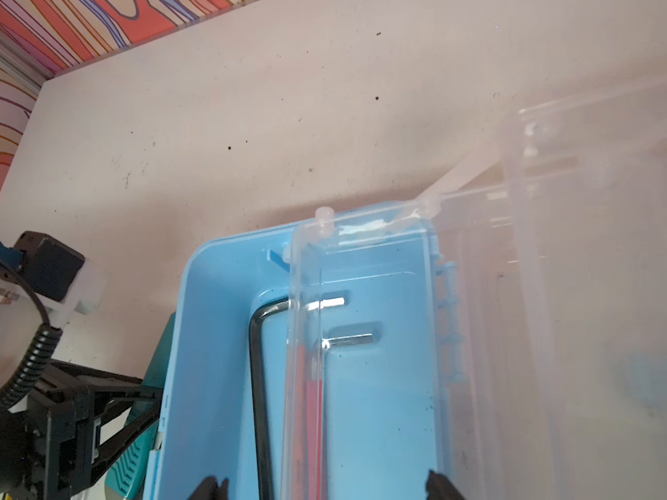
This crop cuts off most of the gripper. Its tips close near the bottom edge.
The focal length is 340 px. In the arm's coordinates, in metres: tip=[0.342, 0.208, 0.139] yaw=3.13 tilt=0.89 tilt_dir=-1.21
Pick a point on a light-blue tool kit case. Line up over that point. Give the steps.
Light-blue tool kit case: pixel (382, 417)
Spot straight below the gripper: (402, 458)
Error right in the image ≈ -0.010 m
Error up in the image ≈ 0.022 m
Image right, in the arm's axes = (cos(yaw), sin(yaw)) = (cos(3.13), sin(3.13)) = (-1.000, 0.012)
Image up, in the arm's axes = (-sin(yaw), cos(yaw)) = (-0.012, -1.000)
Move = error right · image right + error up · image up = -0.010 · (-1.000, 0.012) + 0.022 · (-0.012, -1.000) = (0.010, -0.022) m
Target = tip + move = (0.342, 0.208) + (0.010, -0.022) = (0.352, 0.186) m
Length of the move = √(0.010² + (-0.022)²) = 0.024 m
Lined up to begin with (within 0.02 m)? 0.024 ≥ 0.02, so no
